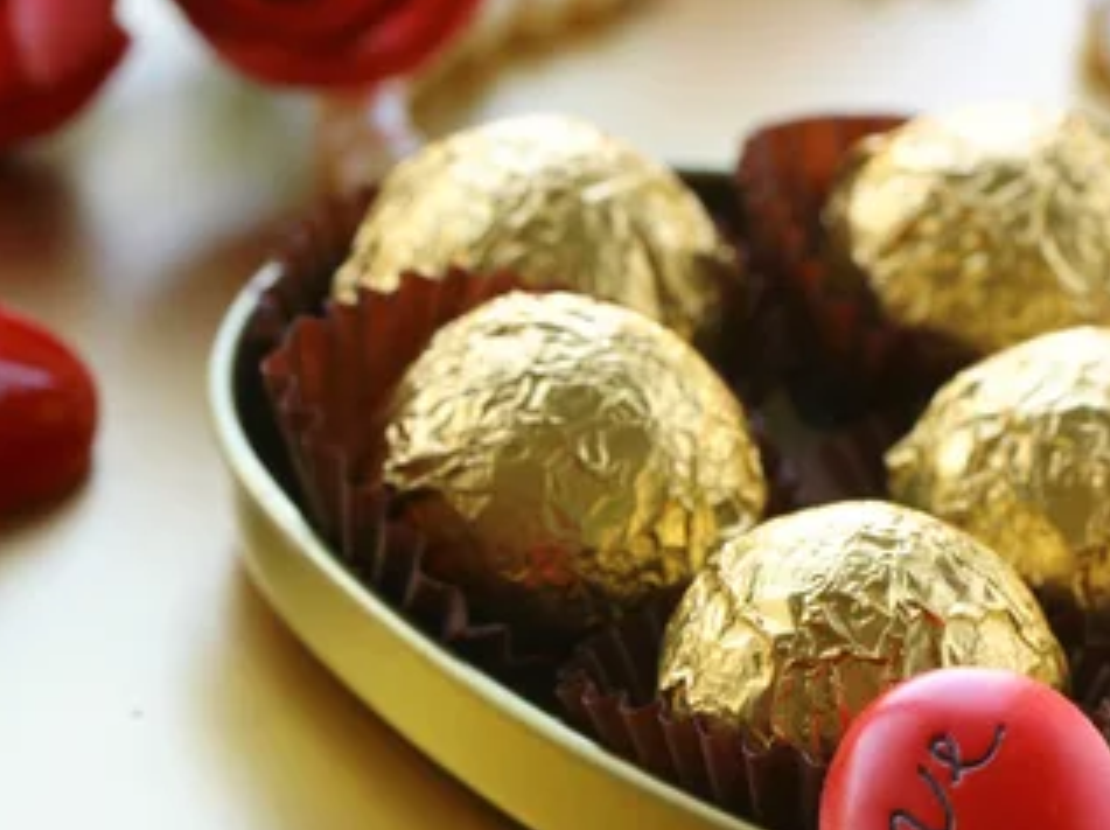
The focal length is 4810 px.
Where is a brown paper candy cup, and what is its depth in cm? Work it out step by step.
Pixel: (821, 281)
Endpoints: (775, 127), (873, 404)
Span in the image = √((873 − 775)² + (404 − 127)²) = 294 px
Actual span ≈ 2.5 cm
Depth = focal length × actual span ÷ span in the image = 4810 × 2.5 ÷ 294 = 40.9 cm
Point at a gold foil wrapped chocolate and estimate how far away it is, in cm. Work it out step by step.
Pixel: (842, 621)
Endpoints: (663, 656), (1027, 590)
Span in the image = √((1027 − 663)² + (656 − 590)²) = 370 px
Actual span ≈ 2.6 cm
Depth = focal length × actual span ÷ span in the image = 4810 × 2.6 ÷ 370 = 33.8 cm
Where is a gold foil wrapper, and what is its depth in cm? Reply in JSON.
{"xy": [1108, 478], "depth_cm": 36.2}
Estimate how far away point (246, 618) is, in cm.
38.9
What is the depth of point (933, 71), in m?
0.484
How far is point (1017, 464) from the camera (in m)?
0.363
